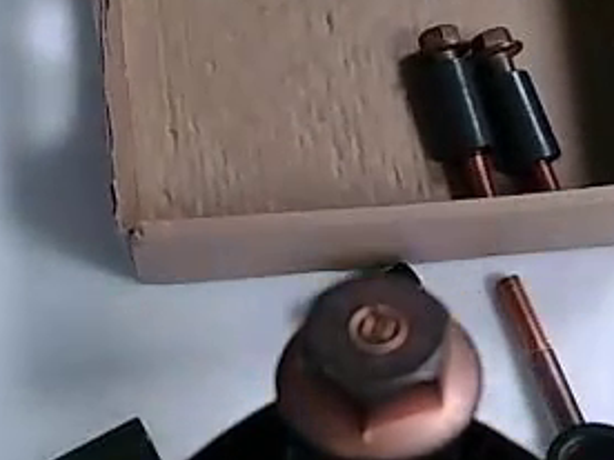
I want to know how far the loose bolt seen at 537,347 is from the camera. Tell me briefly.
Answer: About 13.2 in.
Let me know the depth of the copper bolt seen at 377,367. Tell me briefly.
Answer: The depth is 4.4 in.
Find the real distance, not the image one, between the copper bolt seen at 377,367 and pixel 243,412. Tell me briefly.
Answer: Around 8.7 in.
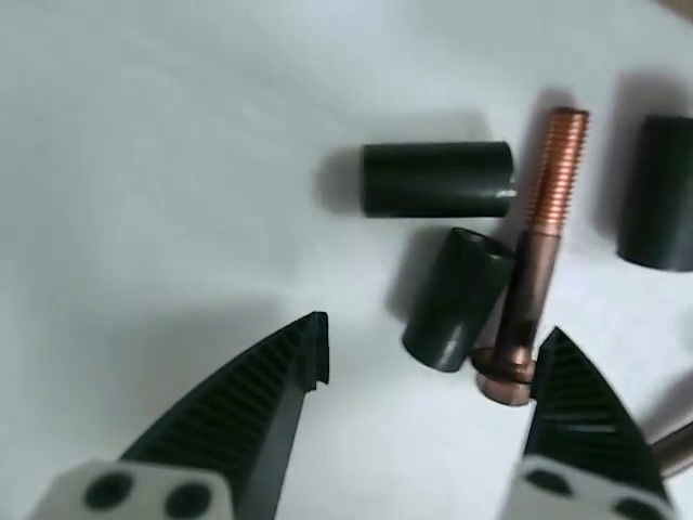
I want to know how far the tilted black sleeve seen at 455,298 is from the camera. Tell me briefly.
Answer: About 4.6 in.
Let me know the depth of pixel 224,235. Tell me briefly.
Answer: The depth is 4.9 in.
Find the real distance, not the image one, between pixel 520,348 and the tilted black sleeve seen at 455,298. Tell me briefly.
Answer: Around 0.9 in.
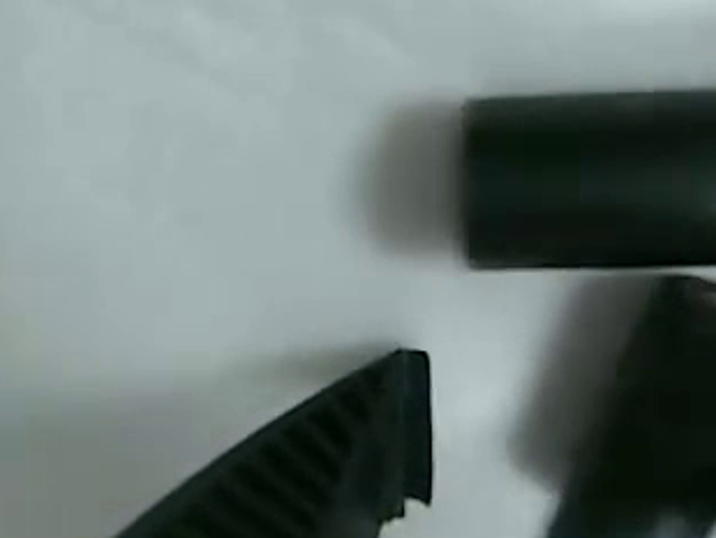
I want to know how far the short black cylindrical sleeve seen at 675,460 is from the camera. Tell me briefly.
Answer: About 4.1 in.
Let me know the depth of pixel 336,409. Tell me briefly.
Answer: The depth is 4.5 in.
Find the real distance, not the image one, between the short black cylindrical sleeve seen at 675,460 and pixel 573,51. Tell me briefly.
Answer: Around 1.7 in.
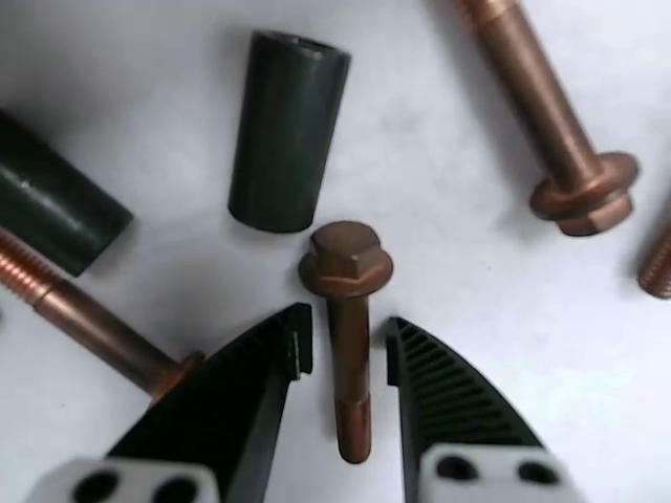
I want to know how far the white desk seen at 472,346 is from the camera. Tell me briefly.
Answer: About 4.9 in.
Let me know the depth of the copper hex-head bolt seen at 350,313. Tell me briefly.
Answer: The depth is 4.4 in.
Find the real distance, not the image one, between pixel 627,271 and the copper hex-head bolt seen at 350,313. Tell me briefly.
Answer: Around 2.6 in.
